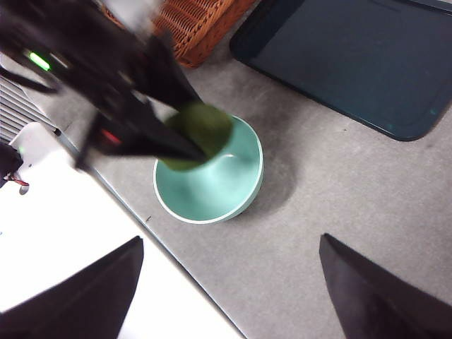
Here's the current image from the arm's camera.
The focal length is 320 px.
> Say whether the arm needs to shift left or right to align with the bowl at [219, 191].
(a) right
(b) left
b
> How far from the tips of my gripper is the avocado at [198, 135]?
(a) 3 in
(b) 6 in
b
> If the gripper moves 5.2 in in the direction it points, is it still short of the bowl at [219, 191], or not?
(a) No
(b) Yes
b
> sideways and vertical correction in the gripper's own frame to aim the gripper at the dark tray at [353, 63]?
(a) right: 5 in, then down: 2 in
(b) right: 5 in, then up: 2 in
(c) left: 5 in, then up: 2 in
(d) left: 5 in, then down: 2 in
b
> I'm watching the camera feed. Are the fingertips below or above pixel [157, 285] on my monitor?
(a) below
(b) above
b
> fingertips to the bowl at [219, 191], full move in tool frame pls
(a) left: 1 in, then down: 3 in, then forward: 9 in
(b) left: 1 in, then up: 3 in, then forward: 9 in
a
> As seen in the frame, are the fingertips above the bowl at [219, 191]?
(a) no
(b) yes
a
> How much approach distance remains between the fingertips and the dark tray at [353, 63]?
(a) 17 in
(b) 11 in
b
